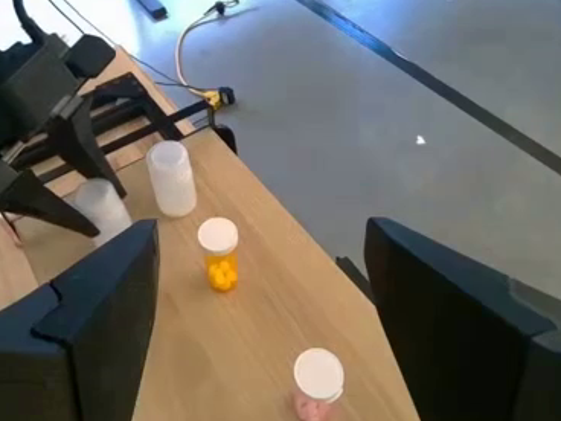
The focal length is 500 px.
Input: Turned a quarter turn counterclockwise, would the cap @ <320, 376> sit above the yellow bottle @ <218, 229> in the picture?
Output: yes
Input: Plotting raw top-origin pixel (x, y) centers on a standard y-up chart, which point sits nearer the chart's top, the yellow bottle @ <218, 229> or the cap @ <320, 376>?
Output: the cap
